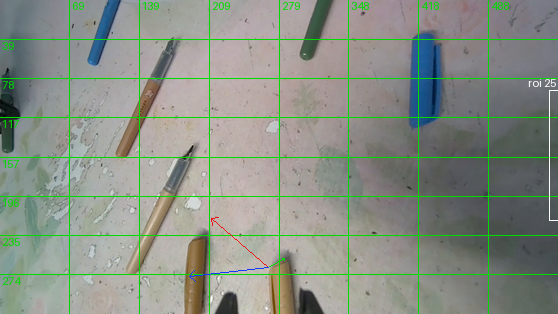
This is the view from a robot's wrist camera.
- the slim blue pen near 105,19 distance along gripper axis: 29.1 centimetres
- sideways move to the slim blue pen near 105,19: 18.2 centimetres to the left
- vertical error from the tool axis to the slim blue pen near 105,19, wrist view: 6.9 centimetres up
